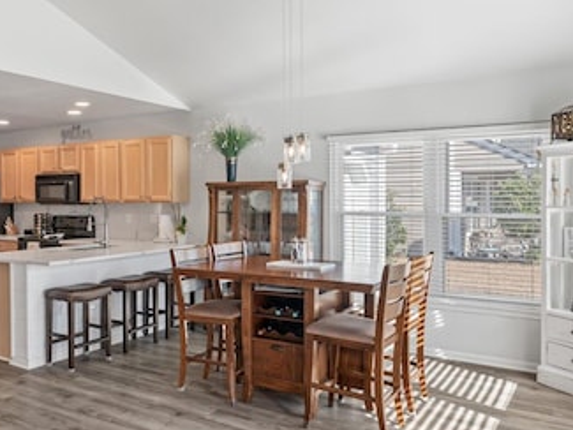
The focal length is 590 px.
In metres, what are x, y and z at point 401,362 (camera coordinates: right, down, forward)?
(0.70, 0.92, 3.79)

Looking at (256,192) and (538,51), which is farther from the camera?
(256,192)

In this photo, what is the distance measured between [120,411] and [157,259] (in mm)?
2638

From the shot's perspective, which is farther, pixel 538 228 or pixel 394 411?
pixel 538 228

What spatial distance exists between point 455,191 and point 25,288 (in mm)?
3714

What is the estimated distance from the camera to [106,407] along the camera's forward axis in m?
3.72

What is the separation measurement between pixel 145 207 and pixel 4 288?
8.15 ft

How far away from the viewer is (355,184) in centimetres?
575

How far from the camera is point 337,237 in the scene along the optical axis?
581 centimetres

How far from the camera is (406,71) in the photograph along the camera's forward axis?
5231 millimetres

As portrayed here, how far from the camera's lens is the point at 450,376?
4.77m

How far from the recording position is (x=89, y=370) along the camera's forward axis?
178 inches

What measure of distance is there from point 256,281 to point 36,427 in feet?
5.25

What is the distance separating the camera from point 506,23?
174 inches

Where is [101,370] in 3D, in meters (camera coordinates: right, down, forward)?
(-1.48, 1.24, 4.54)

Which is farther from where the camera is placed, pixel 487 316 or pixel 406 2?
pixel 487 316

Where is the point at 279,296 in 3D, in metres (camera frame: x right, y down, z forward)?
(-0.06, 0.56, 4.03)

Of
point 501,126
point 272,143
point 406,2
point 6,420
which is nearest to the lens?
point 6,420

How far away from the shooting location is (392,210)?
18.4 ft

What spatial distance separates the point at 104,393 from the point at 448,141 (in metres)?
3.50

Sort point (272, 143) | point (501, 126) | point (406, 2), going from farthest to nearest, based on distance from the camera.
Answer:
point (272, 143)
point (501, 126)
point (406, 2)

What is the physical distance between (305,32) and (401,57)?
817 millimetres

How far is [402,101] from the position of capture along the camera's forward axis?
5487 mm
